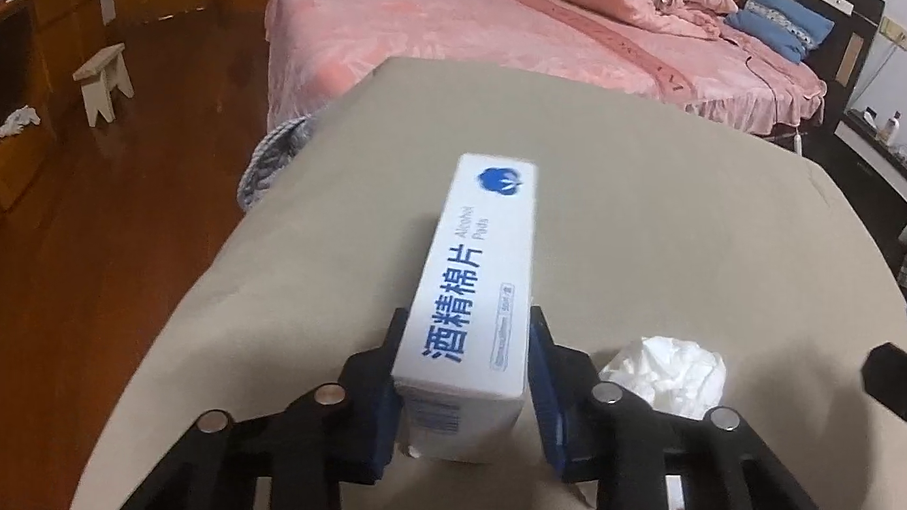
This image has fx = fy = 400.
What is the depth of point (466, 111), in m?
0.30
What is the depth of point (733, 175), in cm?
29.6
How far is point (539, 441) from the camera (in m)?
0.13
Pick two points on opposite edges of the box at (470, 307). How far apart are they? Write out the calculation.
Physical size: about 3.1 cm
Opposite edges: (413, 301), (529, 314)
Size in pixels = sqrt((529 - 413)^2 + (314 - 301)^2) = 117 px
